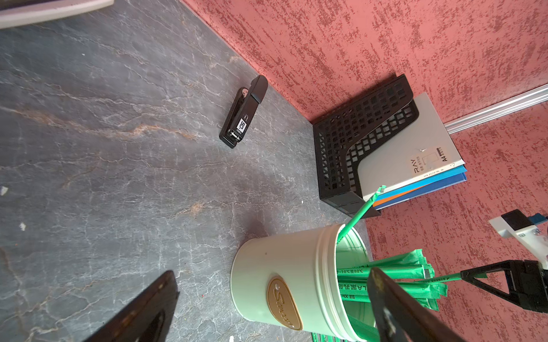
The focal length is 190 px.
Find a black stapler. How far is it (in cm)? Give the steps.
Location: (248, 99)
Endpoints: (225, 143), (260, 75)
Apparent span = sqrt((260 - 225)^2 + (143 - 75)^2) = 76 px
Actual span: about 14.6 cm
Depth = focal length * actual span / apparent span = 190 * 14.6 / 76 = 36.5 cm
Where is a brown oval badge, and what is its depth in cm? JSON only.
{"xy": [282, 307], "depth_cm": 20.7}
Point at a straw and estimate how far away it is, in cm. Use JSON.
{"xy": [349, 227], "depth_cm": 22.3}
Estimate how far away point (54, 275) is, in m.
0.15
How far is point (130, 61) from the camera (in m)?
0.25
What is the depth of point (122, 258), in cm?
18.7
